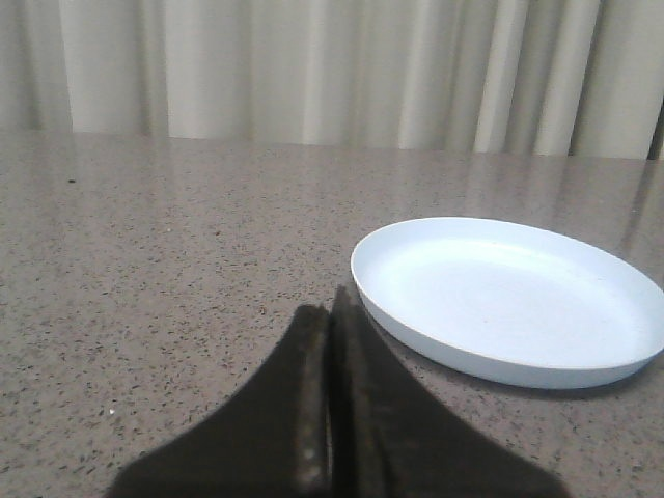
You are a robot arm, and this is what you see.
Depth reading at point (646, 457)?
21.0 cm
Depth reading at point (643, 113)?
70.4 cm
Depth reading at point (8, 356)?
24.9 cm
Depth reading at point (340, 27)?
65.6 cm
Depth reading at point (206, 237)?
39.2 cm
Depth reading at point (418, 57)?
66.5 cm
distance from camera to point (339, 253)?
37.9 cm
